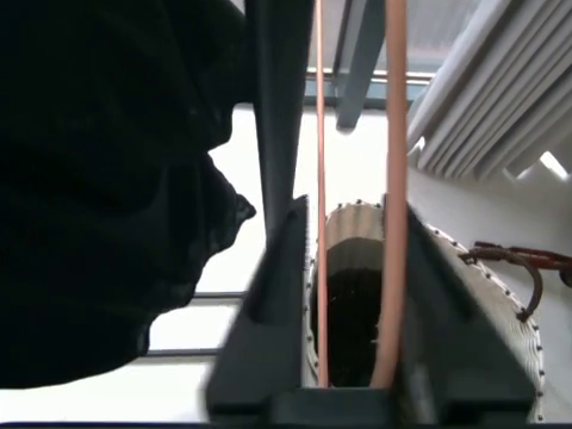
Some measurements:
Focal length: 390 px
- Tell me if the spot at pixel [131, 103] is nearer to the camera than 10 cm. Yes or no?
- No
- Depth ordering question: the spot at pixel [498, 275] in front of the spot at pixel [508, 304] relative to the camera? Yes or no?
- No
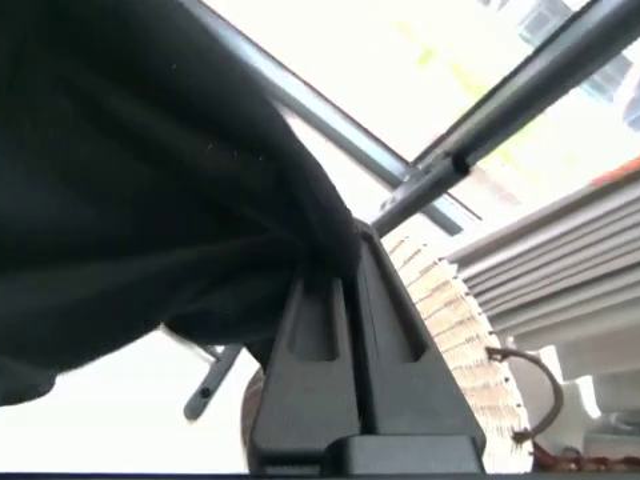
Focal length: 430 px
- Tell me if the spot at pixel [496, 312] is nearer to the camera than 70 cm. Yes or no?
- No
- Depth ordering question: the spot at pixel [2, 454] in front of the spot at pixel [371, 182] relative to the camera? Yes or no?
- Yes
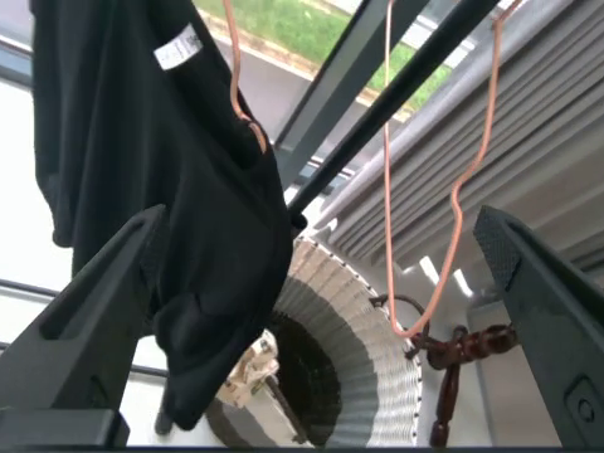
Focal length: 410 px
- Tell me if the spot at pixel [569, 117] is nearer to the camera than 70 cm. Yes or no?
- No
